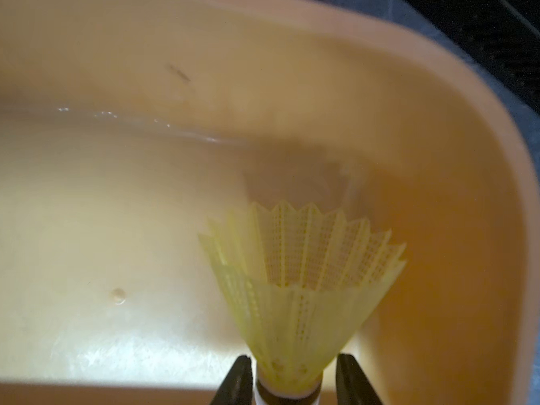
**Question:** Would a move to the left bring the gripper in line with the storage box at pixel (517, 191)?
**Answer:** Nope.

